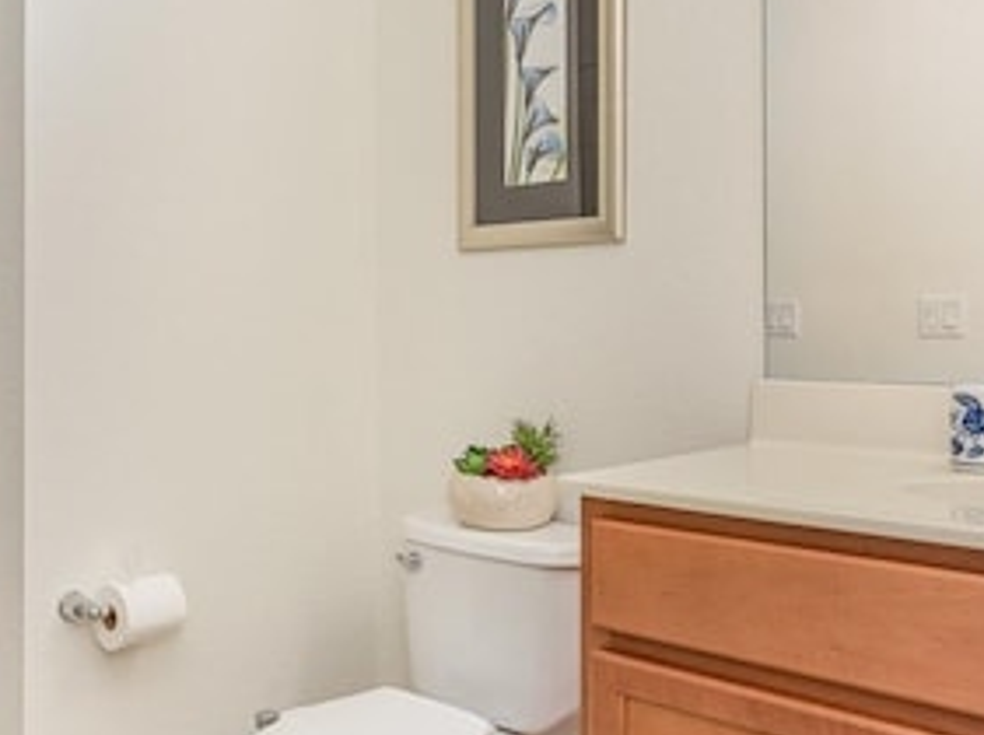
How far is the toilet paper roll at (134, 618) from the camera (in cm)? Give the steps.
Opposite edges: (92, 626), (188, 603)
Physical size: about 16.4 cm
Size in pixels = sqrt((188 - 92)^2 + (626 - 603)^2) = 99 px
Focal length: about 1000 px
Distance = focal length * physical size / size in pixels = 1000 * 16.4 / 99 = 165.7 cm
